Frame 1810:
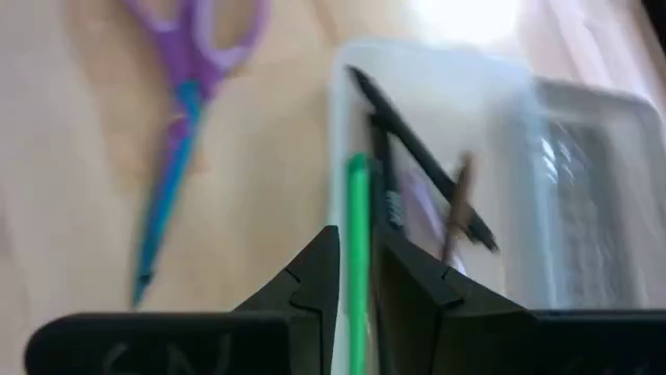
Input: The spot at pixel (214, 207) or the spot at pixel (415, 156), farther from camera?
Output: the spot at pixel (415, 156)
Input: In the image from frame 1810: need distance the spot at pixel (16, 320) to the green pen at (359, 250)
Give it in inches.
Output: 6.3 inches
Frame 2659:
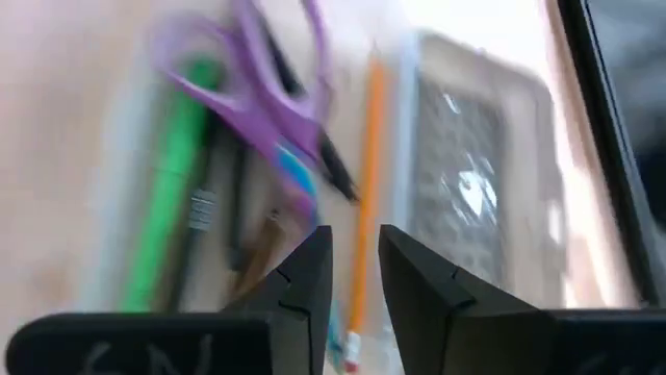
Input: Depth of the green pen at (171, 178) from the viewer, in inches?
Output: 6.1 inches
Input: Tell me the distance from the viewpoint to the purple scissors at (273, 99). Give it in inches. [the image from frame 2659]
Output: 6.0 inches
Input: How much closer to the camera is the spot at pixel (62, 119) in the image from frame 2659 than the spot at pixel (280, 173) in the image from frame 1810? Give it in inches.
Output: 1.8 inches
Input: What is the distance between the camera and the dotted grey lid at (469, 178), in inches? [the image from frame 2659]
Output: 9.7 inches
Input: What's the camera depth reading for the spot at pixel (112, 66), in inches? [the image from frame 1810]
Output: 7.0 inches
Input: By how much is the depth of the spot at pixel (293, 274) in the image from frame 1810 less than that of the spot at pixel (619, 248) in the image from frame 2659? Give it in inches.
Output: 10.0 inches
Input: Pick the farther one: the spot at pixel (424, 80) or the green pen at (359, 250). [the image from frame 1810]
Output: the spot at pixel (424, 80)
